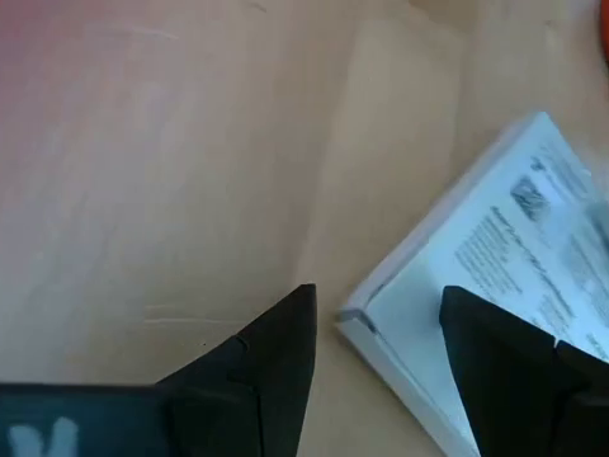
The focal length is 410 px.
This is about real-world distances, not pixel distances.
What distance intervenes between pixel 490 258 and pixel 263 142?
7.2 centimetres

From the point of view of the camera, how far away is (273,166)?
0.113m

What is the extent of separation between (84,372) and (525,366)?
3.25 inches

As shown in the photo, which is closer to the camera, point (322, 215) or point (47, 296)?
point (47, 296)

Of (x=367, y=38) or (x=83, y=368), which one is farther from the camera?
(x=367, y=38)

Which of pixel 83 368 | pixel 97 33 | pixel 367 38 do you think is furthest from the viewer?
pixel 367 38

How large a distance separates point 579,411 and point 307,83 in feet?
0.351

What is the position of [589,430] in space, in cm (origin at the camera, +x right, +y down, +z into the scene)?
(3.3, 2.3, 4.5)

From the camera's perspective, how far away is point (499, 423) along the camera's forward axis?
0.228 ft

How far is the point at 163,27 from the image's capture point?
0.112 metres

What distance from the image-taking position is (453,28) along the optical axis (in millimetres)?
157

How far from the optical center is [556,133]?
0.143m

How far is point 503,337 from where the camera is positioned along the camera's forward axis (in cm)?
7.0

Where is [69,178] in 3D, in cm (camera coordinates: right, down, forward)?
(-5.2, -1.1, 9.4)

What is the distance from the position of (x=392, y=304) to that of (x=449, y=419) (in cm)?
3.2

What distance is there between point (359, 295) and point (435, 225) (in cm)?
3.0

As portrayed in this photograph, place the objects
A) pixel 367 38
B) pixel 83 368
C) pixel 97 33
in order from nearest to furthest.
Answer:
pixel 83 368
pixel 97 33
pixel 367 38

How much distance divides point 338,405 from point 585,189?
0.391 feet

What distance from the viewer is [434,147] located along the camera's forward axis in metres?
0.136

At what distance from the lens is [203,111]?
0.110 metres

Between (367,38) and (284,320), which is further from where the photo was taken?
(367,38)

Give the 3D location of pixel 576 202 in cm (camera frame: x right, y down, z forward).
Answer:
(9.7, -0.9, 13.9)

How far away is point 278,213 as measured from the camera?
11.0 centimetres
